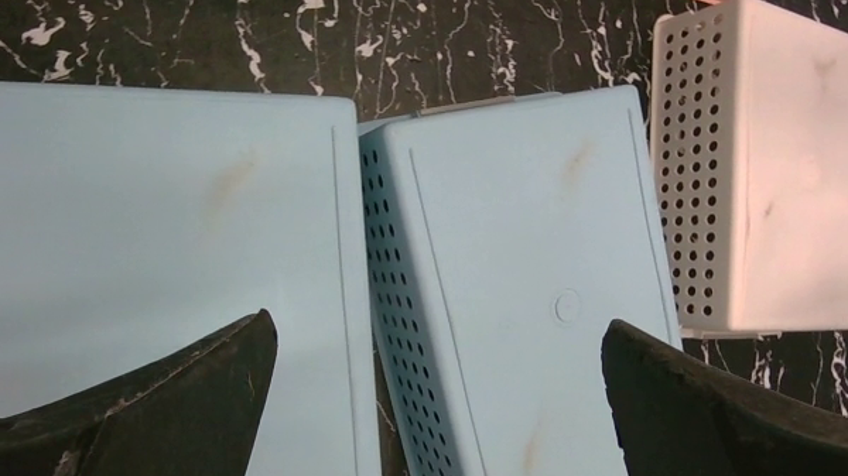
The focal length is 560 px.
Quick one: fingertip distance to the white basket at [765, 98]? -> roughly 41.5 cm
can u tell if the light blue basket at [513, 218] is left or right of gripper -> right
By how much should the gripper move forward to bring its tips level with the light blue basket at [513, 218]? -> roughly 15.4 cm
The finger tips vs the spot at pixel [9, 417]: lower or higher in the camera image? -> higher
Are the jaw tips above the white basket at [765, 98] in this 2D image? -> no
